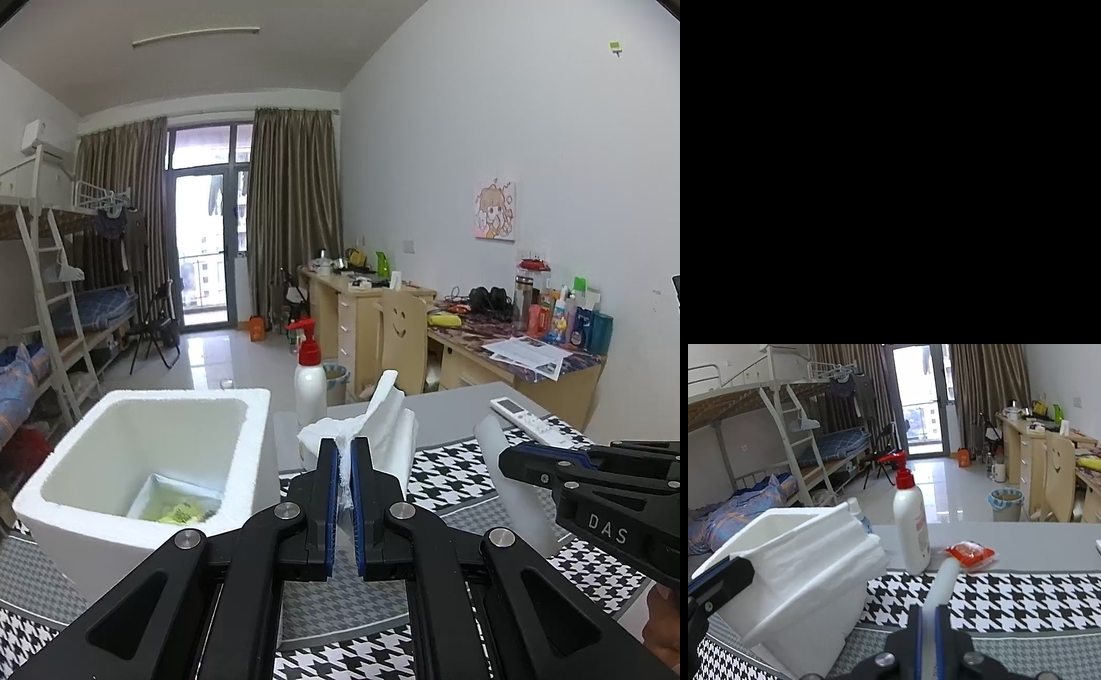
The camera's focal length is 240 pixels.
Which sits closer to the camera, the red packet at (969,554) or the white translucent strip at (939,592), in this frame? Answer in a sentence. -> The white translucent strip is nearer the lens.
For this photo, is the box at (816,636) or the mat at (1026,597) closer to the camera? Answer in a sentence. -> It's the box.
Please compute the straight-line distance between pixel (859,632) and the white translucent strip at (939,592). [cm] A rough figure will do. Tell me briefly. -> Just about 24 cm.
Please tell me the depth of the cloth at (832,549) as seen from the camera. [cm] A rough figure will do. Tell me briefly. -> Somewhere near 15 cm.
Which is the closer of the two, pixel (892,361) or pixel (1087,530)? Tell me briefly. -> Pixel (1087,530), by the look of it.
how much deeper in the frame is pixel (1054,423) than pixel (785,644)
[cm] A rough figure will do. Tell me briefly. -> 175 cm more distance.
